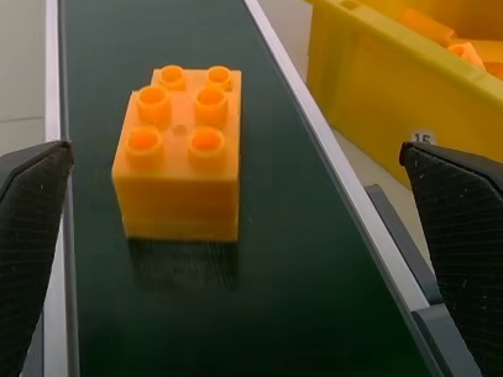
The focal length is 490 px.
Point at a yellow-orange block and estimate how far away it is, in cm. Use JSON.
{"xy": [179, 150], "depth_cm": 12.2}
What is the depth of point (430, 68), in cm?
17.5
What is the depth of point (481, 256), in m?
0.075
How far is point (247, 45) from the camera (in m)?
0.192
